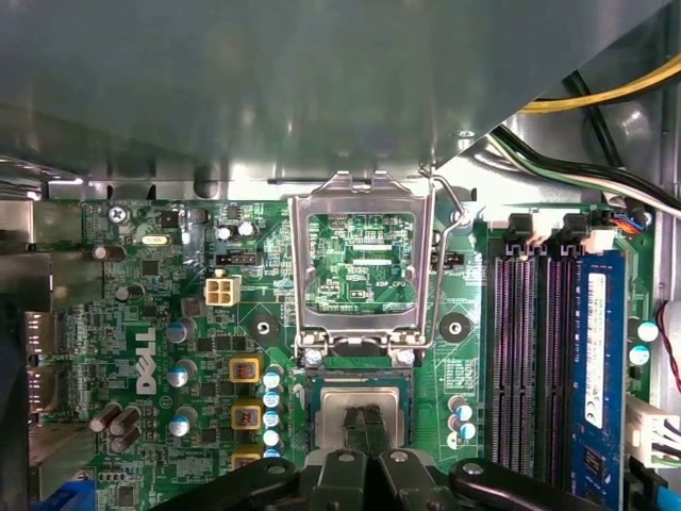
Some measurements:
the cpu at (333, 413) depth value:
159 millimetres
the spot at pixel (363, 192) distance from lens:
137 millimetres
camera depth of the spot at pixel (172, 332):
156 millimetres
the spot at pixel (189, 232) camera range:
164 millimetres
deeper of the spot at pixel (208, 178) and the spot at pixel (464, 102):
The spot at pixel (208, 178)
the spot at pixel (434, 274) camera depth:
165 millimetres
